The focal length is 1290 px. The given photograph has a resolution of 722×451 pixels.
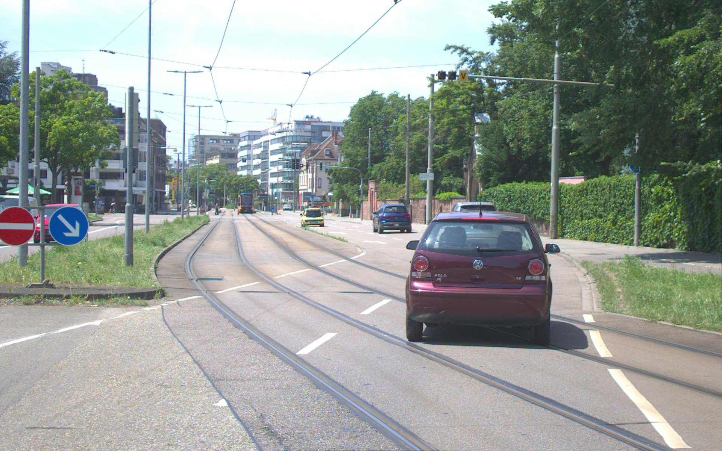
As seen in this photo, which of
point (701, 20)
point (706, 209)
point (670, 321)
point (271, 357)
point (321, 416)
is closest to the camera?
point (321, 416)

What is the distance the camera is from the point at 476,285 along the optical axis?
1345 cm

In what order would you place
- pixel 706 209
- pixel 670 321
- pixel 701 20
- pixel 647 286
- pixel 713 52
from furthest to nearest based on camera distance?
pixel 706 209, pixel 701 20, pixel 713 52, pixel 647 286, pixel 670 321

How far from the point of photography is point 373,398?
10039mm

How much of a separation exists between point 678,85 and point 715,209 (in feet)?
15.4

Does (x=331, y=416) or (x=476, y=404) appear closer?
(x=331, y=416)

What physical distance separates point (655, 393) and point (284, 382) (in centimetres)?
307

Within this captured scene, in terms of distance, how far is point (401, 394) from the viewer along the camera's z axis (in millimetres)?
10300

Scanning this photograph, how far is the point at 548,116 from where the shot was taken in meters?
65.2

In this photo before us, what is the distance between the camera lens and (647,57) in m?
36.5

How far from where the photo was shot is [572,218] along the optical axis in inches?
2142

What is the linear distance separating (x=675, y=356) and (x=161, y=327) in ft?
19.9

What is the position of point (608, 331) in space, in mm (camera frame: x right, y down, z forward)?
(3087, 1357, 15917)

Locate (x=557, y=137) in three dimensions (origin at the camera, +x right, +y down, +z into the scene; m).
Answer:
(10.04, -4.19, 65.09)

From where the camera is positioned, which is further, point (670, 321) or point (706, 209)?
point (706, 209)

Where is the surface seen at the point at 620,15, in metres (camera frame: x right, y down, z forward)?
(6.99, -5.46, 34.40)

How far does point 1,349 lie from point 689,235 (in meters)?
30.7

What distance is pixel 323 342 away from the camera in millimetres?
14029

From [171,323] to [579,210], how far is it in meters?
38.9

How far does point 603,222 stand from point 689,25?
17205mm

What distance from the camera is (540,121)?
65.0m

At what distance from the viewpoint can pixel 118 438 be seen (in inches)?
323
